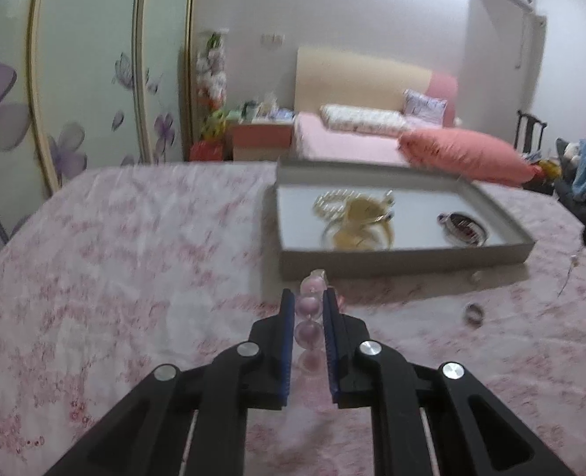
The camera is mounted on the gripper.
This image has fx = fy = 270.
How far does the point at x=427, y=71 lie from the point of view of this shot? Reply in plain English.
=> 1.798 metres from the camera.
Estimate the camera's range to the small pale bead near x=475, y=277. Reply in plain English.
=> That's 0.237 metres.
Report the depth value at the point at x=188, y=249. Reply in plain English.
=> 0.263 metres, roughly.
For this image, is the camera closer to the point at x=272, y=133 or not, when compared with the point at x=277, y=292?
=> no
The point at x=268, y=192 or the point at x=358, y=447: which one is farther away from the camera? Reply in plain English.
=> The point at x=268, y=192 is deeper.
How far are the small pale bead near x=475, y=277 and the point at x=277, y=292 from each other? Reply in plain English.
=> About 0.205 metres.
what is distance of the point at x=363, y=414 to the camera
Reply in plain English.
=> It's 0.142 metres away.
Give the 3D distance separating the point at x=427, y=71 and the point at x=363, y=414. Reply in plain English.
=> About 2.517 metres apart.
